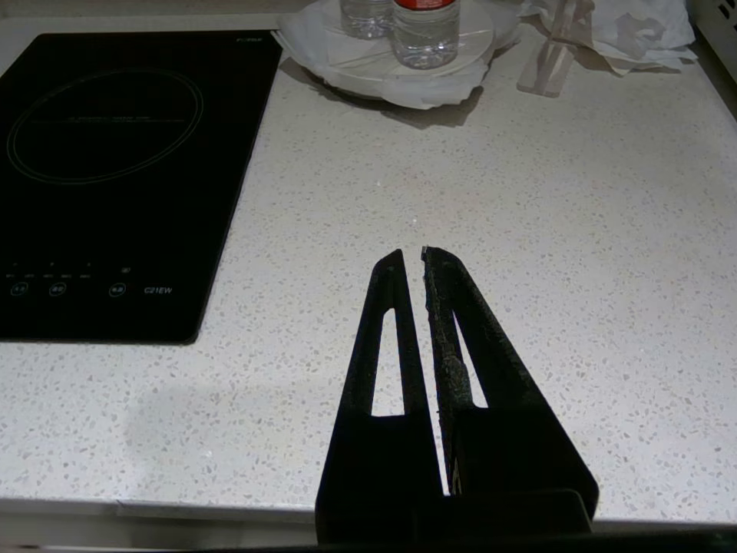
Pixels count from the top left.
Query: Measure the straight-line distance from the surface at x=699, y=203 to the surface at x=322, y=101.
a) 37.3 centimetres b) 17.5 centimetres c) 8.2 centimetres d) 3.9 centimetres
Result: a
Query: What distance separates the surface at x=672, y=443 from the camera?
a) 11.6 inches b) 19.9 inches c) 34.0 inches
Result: a
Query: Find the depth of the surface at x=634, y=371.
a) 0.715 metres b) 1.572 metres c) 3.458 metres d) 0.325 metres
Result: d
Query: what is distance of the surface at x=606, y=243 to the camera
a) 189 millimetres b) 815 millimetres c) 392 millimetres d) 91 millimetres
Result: c
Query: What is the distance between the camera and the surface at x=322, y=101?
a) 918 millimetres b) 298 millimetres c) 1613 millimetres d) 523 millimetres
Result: d
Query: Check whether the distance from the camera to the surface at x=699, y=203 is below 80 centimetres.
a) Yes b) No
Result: a
